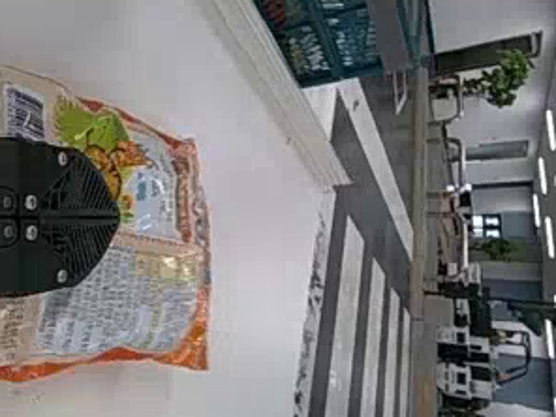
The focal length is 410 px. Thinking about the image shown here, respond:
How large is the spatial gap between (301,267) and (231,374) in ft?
0.671

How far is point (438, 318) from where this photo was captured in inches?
249.34

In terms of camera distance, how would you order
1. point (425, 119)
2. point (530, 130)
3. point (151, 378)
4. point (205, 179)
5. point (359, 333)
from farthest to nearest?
1. point (530, 130)
2. point (425, 119)
3. point (359, 333)
4. point (205, 179)
5. point (151, 378)

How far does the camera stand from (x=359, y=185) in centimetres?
379.6

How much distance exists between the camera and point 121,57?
0.952 feet

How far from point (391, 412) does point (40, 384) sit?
5144 millimetres

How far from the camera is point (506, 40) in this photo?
970.5cm

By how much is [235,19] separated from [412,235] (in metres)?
6.499

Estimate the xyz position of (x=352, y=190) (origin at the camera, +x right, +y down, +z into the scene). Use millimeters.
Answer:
(625, -152, 3572)

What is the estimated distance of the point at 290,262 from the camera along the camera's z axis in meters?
0.539

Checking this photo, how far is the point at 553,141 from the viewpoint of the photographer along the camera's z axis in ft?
33.770

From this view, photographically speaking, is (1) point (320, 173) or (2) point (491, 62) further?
(2) point (491, 62)

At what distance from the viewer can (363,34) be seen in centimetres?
49.1

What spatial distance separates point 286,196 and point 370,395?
12.766 feet

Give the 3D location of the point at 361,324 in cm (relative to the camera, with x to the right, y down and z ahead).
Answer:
(73.1, 102.6, 368.1)

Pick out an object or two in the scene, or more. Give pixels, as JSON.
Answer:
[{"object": "barcode", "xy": [25, 113]}]

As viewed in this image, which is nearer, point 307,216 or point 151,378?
point 151,378

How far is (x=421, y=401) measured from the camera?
6.317 meters
